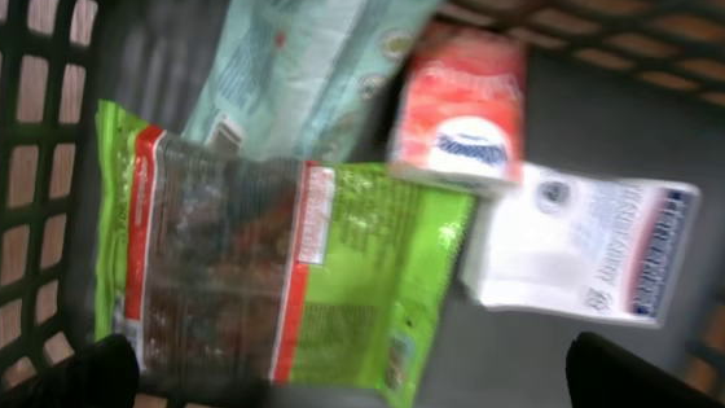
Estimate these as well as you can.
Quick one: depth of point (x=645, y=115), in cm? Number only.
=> 23
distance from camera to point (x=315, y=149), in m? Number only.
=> 0.19
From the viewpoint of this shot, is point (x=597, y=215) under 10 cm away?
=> no
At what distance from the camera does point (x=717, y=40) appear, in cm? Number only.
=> 16
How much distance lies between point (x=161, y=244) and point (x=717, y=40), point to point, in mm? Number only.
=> 241
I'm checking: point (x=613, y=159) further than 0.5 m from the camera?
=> no
